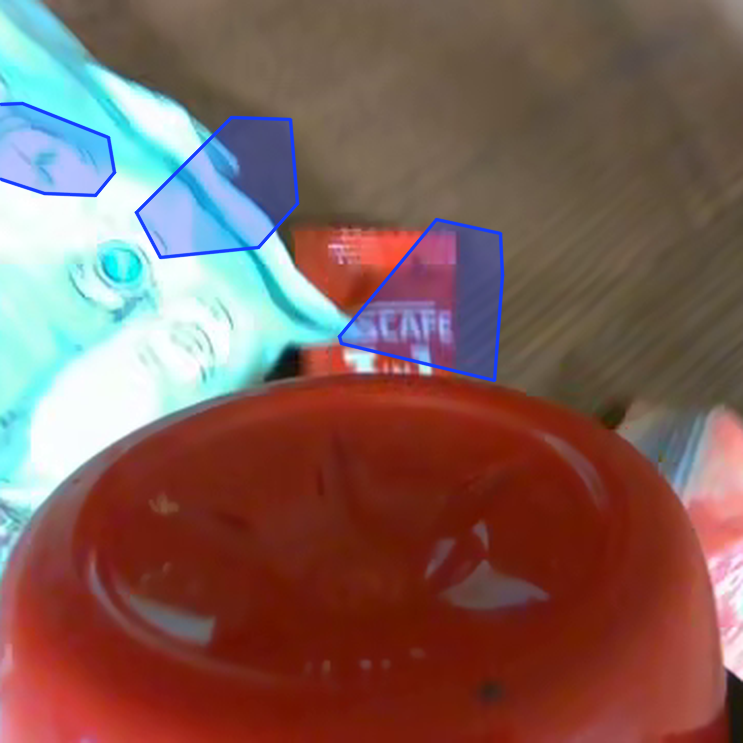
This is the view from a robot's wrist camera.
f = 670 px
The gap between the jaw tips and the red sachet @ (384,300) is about 5.7 cm.
